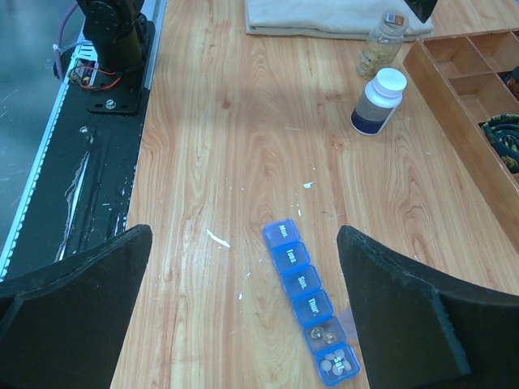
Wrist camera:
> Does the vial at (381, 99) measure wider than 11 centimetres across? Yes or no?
no
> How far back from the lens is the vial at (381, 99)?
around 40.4 centimetres
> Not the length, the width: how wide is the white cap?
around 3.9 centimetres
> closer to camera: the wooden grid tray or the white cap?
the white cap
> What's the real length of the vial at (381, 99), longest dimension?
around 9.4 centimetres
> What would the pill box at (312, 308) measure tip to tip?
around 3.9 centimetres
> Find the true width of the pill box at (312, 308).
around 2.7 centimetres
